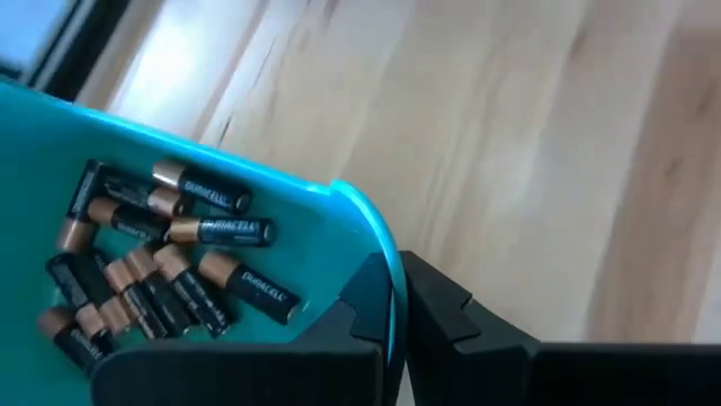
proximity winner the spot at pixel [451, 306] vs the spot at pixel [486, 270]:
spot at pixel [451, 306]
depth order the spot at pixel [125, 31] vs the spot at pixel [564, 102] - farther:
spot at pixel [125, 31]
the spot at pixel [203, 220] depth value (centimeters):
16.7
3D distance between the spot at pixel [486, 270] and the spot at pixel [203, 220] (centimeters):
13.5
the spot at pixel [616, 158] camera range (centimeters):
17.8
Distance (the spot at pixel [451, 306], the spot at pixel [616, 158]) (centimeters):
15.8
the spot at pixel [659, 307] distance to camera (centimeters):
16.2
